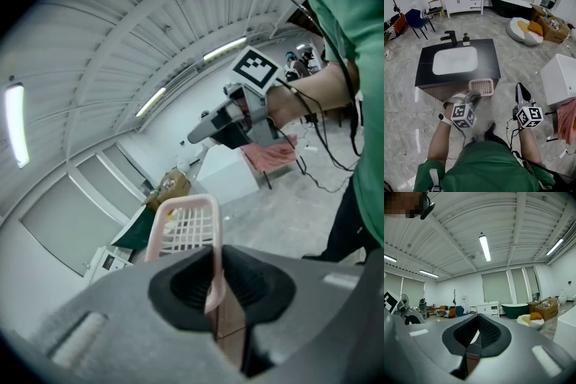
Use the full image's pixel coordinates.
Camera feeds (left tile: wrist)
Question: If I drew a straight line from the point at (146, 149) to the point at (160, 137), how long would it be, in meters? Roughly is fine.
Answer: My estimate is 0.83 meters.

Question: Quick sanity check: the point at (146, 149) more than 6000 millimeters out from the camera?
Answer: No

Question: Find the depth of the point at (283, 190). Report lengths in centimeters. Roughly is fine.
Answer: 115 centimeters.

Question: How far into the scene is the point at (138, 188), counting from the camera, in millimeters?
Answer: 3778 millimeters or so.

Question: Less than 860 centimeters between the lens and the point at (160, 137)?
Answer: Yes

